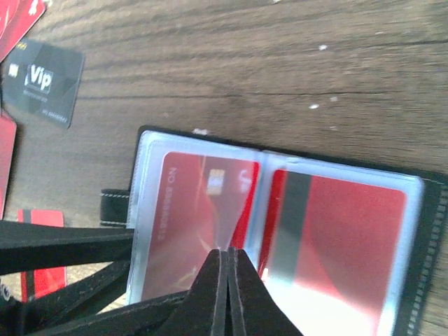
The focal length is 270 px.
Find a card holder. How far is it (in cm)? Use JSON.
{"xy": [339, 234], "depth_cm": 11.6}
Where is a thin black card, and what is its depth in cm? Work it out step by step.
Position in the image: (43, 71)
Edge pixels: (32, 113), (50, 44)
Size in the image = √((50 − 32)² + (113 − 44)²) = 71 px
Actual size ≈ 5.4 cm
Depth = focal length × actual size ÷ size in the image = 270 × 5.4 ÷ 71 = 20.5 cm
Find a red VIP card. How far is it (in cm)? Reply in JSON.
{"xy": [206, 192], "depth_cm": 14.4}
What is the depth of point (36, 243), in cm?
8.5
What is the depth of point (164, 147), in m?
0.156
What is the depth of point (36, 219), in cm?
21.2
